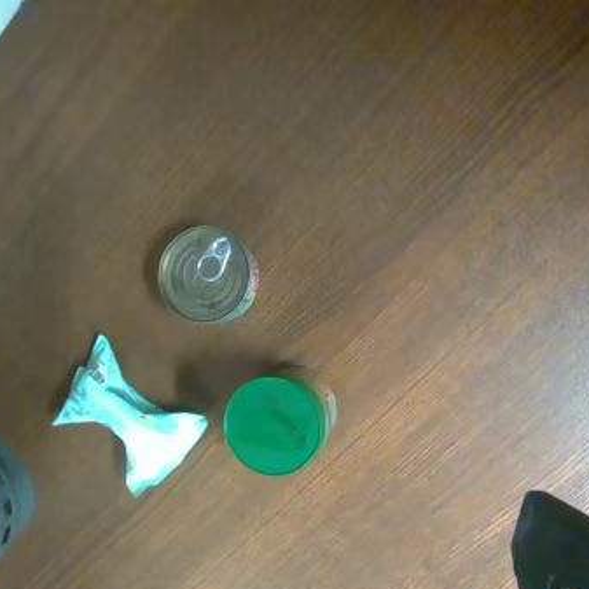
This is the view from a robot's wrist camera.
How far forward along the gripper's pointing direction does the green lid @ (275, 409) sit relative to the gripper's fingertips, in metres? 0.241
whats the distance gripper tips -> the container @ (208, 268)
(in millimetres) 354
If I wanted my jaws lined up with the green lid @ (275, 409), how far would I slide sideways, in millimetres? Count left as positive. -29
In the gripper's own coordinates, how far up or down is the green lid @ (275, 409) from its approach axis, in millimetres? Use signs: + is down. 141
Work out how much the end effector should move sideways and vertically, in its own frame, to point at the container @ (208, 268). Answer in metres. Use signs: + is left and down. [0.018, 0.081]
